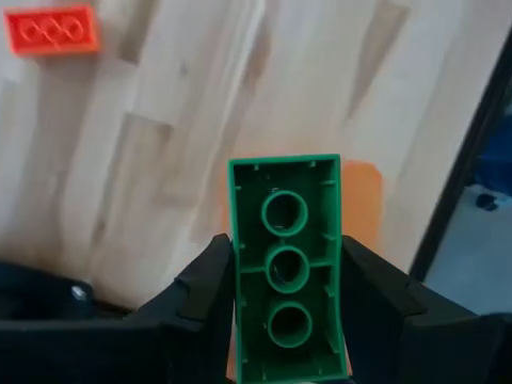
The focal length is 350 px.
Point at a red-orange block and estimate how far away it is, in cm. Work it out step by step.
Pixel: (50, 30)
Opposite edges: (7, 33), (96, 28)
Size in pixels = √((96 − 7)² + (33 − 28)²) = 89 px
Physical size ≈ 6.6 cm
Depth = focal length × physical size / size in pixels = 350 × 6.6 / 89 = 26.0 cm
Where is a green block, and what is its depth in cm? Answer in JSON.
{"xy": [285, 188], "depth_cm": 10.2}
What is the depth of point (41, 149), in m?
0.299
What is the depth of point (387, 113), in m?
0.328
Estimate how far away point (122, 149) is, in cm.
30.7
